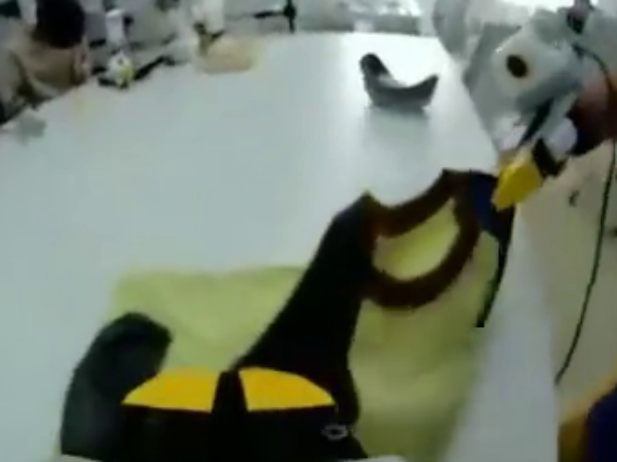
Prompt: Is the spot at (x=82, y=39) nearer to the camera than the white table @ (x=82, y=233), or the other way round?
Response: The white table @ (x=82, y=233) sits closer.

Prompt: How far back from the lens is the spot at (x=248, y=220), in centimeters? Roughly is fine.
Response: Depth: 44 centimeters.

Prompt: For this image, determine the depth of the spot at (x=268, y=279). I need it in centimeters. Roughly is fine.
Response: Estimated at 35 centimeters.

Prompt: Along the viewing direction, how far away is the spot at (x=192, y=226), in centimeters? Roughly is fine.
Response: About 43 centimeters from the camera.

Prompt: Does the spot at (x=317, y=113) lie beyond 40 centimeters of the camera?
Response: yes

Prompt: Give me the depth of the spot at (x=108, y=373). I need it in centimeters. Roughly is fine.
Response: Estimated at 25 centimeters.

